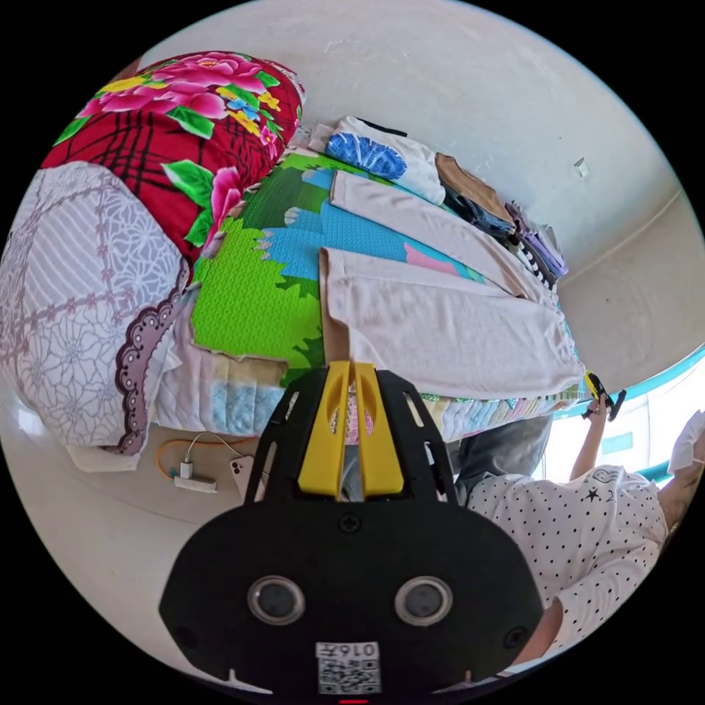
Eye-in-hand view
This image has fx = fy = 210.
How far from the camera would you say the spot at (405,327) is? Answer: I'd estimate 0.262 m.
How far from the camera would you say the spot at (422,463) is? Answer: I'd estimate 0.065 m.
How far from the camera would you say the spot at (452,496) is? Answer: I'd estimate 0.055 m.
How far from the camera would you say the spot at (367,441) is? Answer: I'd estimate 0.075 m.
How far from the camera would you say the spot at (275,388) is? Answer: I'd estimate 0.194 m.
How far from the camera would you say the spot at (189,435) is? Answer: I'd estimate 0.544 m.
